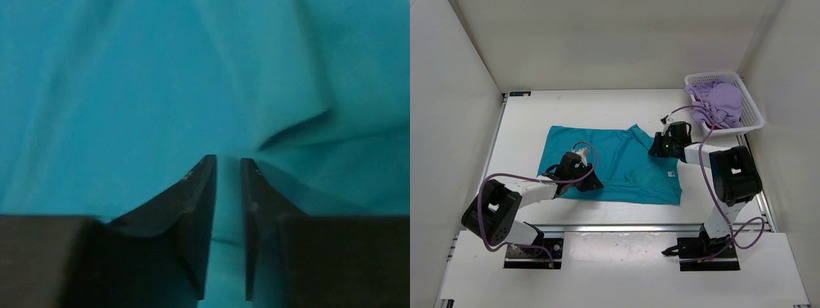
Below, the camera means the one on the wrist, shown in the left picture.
Which way is the teal t-shirt at <101, 53> from the fingertips, left or right, and how far? 3.1 inches to the left
if the hand moves 6 inches straight ahead, does it still fall short of the teal t-shirt at <101, 53>
True or false? False
